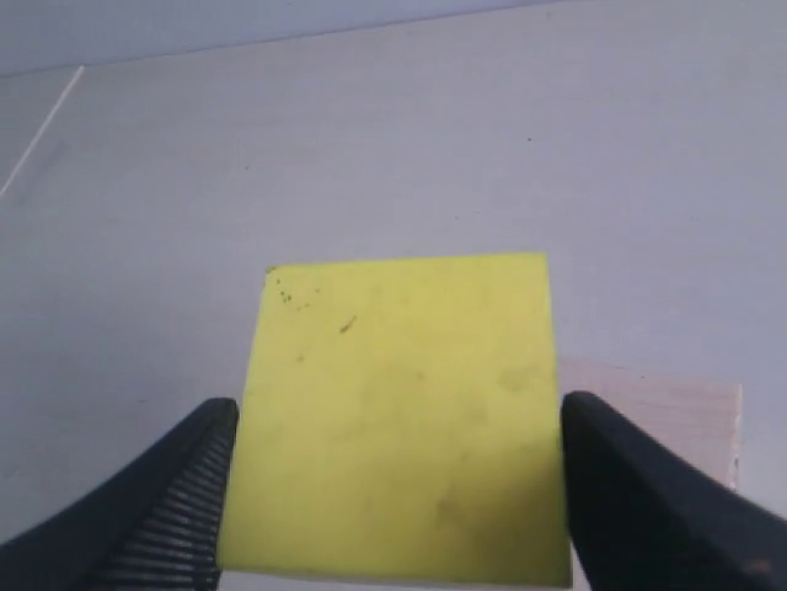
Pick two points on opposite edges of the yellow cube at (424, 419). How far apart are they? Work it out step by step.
True size ≈ 5.8 cm
Edges: (240, 419), (558, 419)
Apparent size = 558 - 240 = 318 px
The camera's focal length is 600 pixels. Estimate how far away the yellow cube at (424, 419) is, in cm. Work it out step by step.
Distance = focal length × true size / apparent size = 600 × 5.8 / 318 = 10.9 cm
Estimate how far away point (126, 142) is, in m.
0.63
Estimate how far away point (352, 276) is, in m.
0.13
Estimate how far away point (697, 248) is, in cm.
32.1
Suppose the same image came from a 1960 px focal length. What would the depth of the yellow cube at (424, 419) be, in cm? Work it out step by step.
Distance = focal length × true size / apparent size = 1960 × 5.8 / 318 = 35.7 cm
